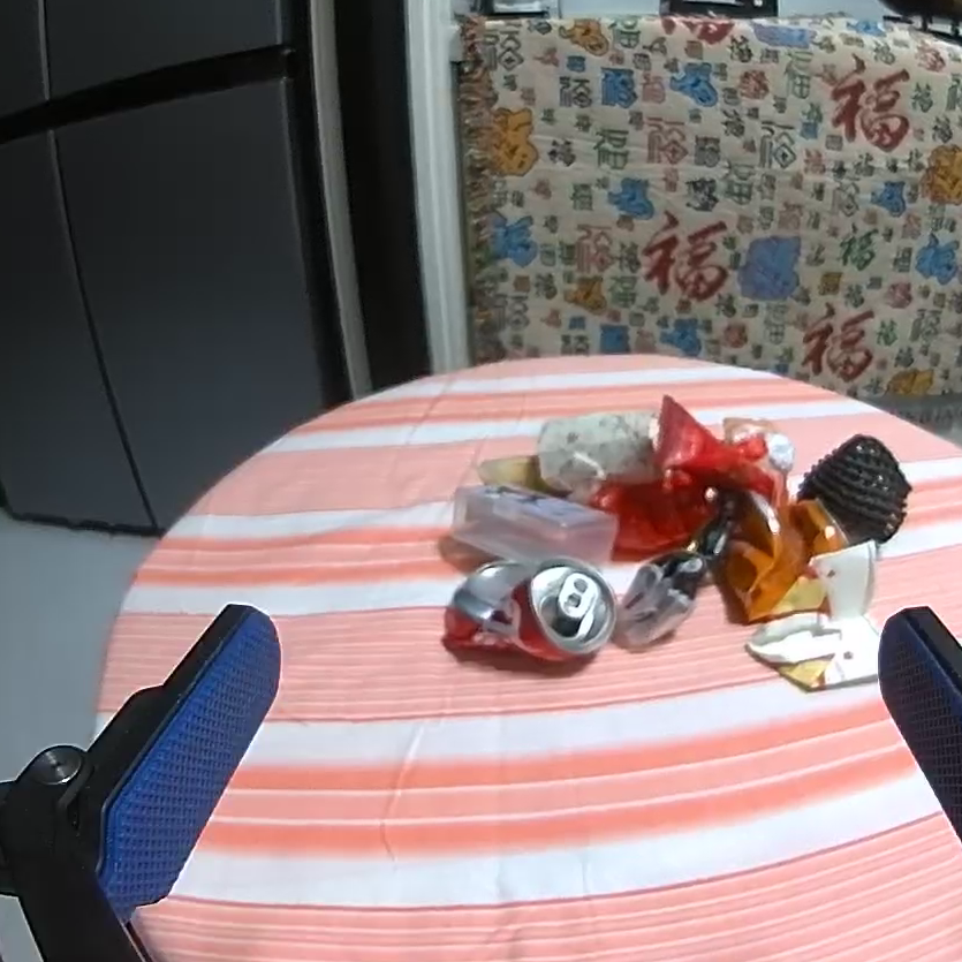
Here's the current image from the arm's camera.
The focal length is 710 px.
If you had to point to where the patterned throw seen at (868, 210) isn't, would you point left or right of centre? left
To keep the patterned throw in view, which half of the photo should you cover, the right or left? left
